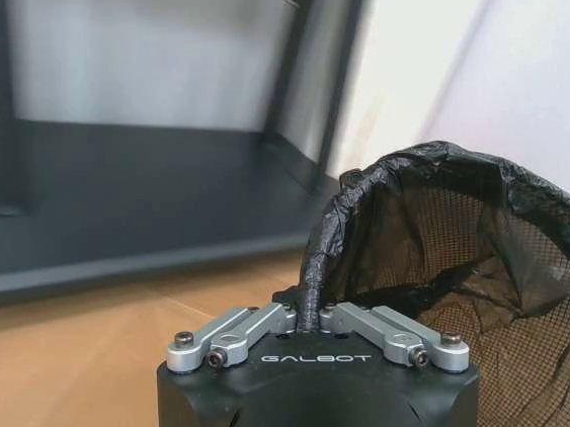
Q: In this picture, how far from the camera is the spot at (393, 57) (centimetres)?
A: 96.2
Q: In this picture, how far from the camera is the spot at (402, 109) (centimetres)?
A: 108.5
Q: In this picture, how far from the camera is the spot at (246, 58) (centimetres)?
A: 93.4
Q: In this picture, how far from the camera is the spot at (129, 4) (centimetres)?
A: 74.7
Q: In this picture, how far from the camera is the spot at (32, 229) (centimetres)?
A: 51.1
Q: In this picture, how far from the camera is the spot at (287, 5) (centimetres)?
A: 81.0
